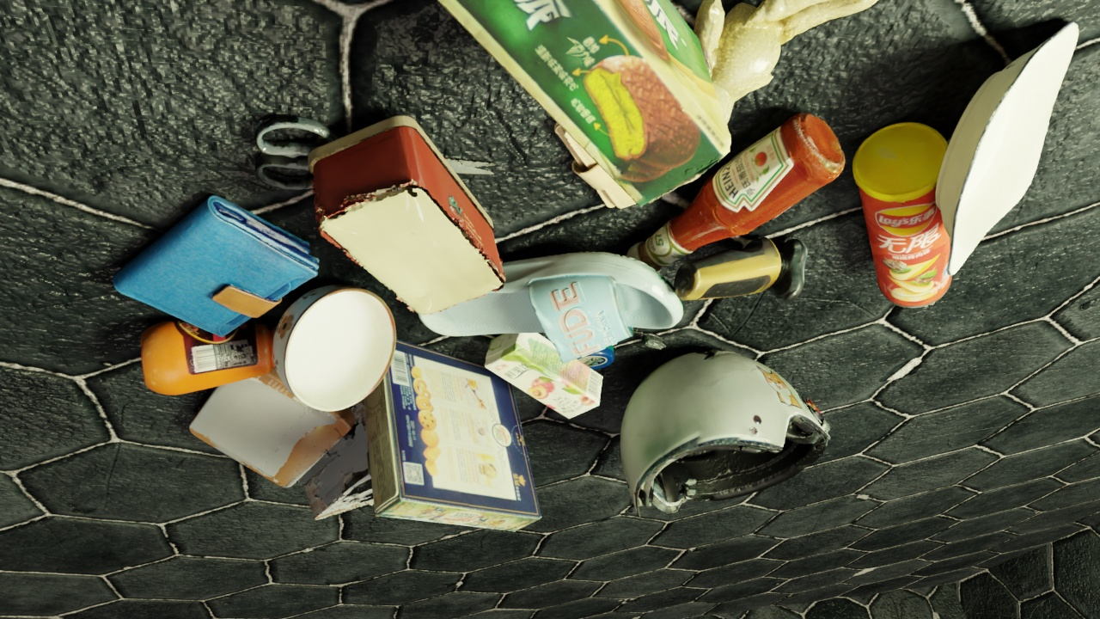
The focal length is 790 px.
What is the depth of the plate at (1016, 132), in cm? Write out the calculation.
Endpoints: (1042, 44), (954, 275)
Actual size ≈ 19.0 cm
Apparent size = √((1042 − 954)² + (275 − 44)²) = 247 px
Distance = focal length × actual size ÷ apparent size = 790 × 19.0 ÷ 247 = 60.8 cm
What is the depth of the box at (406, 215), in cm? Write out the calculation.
Endpoints: (339, 139), (464, 302)
Actual size ≈ 15.5 cm
Apparent size = √((464 − 339)² + (302 − 139)²) = 205 px
Distance = focal length × actual size ÷ apparent size = 790 × 15.5 ÷ 205 = 59.7 cm
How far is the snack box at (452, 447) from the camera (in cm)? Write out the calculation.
Endpoints: (452, 357), (452, 525)
Actual size ≈ 17.2 cm
Apparent size = 525 − 357 = 168 px
Distance = focal length × actual size ÷ apparent size = 790 × 17.2 ÷ 168 = 80.9 cm
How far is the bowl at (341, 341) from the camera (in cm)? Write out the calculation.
Endpoints: (334, 286), (334, 412)
Actual size ≈ 11.4 cm
Apparent size = 412 − 286 = 126 px
Distance = focal length × actual size ÷ apparent size = 790 × 11.4 ÷ 126 = 71.5 cm
